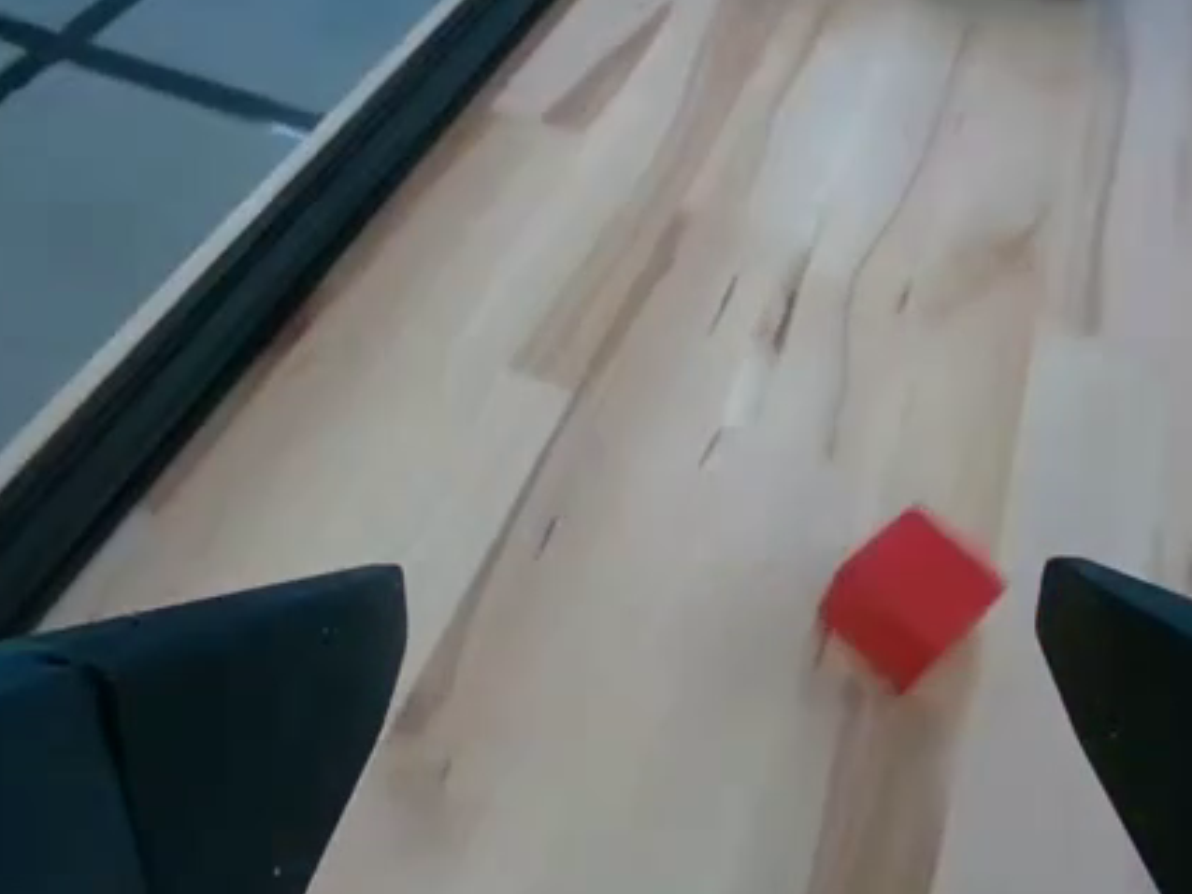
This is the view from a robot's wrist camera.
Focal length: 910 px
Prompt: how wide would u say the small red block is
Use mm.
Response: about 31 millimetres

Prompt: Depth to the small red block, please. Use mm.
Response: about 222 millimetres

